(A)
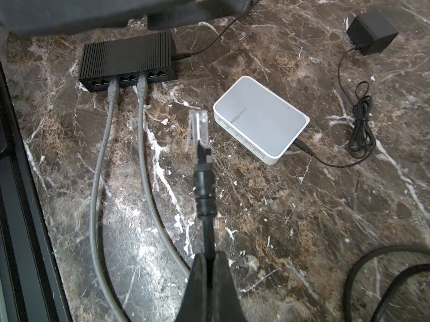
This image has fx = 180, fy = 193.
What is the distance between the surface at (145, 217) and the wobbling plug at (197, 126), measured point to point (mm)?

175 millimeters

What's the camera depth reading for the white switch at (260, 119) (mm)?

222 millimeters

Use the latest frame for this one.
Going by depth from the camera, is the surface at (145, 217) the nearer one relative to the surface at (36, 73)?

yes

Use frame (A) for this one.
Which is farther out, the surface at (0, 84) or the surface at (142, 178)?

the surface at (0, 84)

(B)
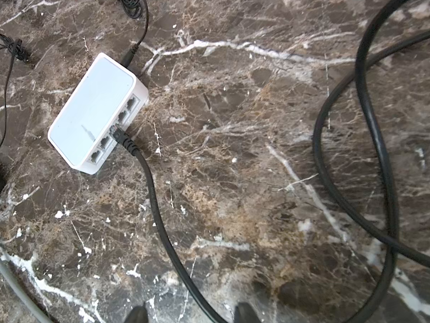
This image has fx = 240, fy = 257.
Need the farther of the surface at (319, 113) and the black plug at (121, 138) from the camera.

the black plug at (121, 138)

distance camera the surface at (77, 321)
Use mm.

198 millimeters

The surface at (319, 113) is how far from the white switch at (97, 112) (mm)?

195 millimeters

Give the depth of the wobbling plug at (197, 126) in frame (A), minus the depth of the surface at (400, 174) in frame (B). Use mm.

-83 millimeters

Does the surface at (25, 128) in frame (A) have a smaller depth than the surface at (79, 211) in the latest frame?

no

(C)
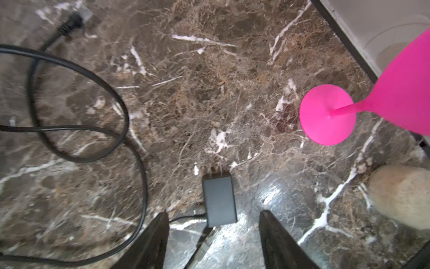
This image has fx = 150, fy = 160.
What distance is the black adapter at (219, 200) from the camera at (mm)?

170 millimeters

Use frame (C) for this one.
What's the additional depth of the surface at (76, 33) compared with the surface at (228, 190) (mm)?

26 millimeters

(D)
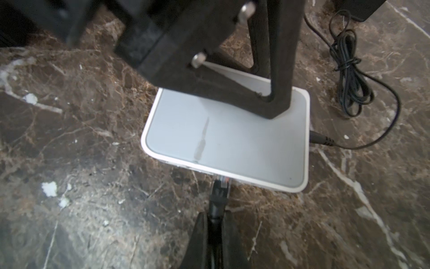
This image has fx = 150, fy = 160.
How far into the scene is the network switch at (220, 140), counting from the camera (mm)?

91 millimeters

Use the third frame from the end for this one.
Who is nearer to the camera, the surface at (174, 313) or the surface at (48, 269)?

the surface at (174, 313)

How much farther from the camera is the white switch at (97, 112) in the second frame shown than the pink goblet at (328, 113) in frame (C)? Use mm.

35 millimeters

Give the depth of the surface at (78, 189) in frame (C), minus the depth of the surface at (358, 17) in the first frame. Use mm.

-74 millimeters

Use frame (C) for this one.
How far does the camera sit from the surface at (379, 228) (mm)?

193 millimeters

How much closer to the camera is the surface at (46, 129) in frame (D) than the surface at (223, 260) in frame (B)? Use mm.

73 millimeters

